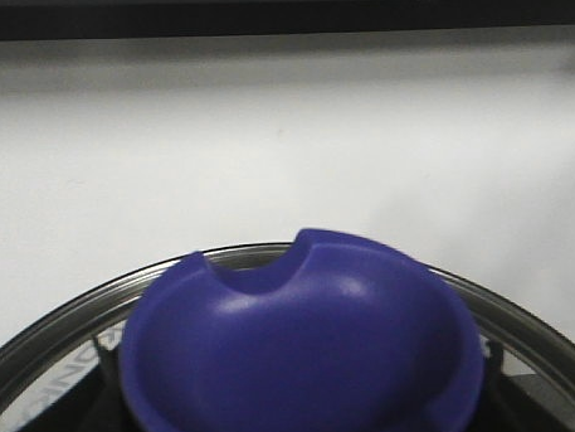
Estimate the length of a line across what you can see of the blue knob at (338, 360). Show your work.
Physical size ≈ 5.6 cm
Opposite edges: (130, 406), (477, 330)
Size in pixels = √((477 − 130)² + (406 − 330)²) = 355 px
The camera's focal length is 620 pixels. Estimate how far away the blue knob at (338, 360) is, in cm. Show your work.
Distance = focal length × physical size ÷ size in pixels = 620 × 5.6 ÷ 355 = 9.8 cm
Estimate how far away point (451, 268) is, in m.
0.471
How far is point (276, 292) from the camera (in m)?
0.114
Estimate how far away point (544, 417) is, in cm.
8.9
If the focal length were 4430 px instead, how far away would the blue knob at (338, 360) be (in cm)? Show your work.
Distance = focal length × physical size ÷ size in pixels = 4430 × 5.6 ÷ 355 = 69.9 cm
